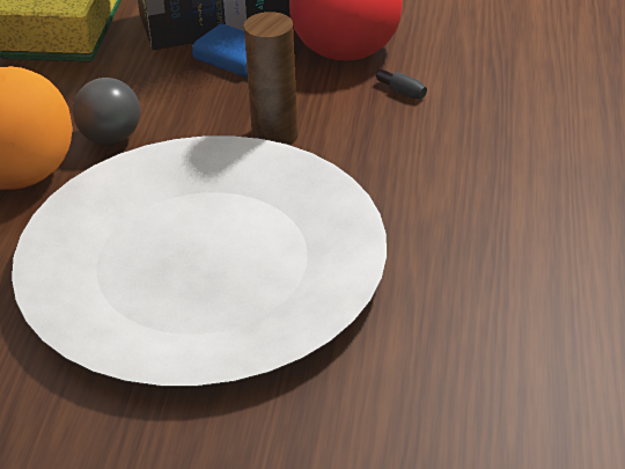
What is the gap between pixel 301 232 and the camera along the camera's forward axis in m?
0.68

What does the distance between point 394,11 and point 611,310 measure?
0.28m

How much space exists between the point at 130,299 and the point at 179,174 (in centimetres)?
10.6

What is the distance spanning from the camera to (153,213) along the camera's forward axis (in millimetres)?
696

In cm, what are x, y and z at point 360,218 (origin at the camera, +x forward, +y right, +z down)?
(67.3, 2.8, -0.9)

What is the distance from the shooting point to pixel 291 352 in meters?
0.59

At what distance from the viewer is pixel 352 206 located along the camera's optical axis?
68.2 cm

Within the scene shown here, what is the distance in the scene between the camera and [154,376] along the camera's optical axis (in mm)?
583

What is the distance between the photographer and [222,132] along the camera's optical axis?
764 mm

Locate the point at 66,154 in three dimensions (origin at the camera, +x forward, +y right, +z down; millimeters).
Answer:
(750, -159, -52)

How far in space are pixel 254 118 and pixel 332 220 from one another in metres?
0.10

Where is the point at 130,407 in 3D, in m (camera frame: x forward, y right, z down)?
(0.587, -0.092, 0.087)

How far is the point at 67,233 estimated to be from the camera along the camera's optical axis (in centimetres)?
67.4

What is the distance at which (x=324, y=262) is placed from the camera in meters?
0.65

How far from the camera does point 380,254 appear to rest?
0.65 m
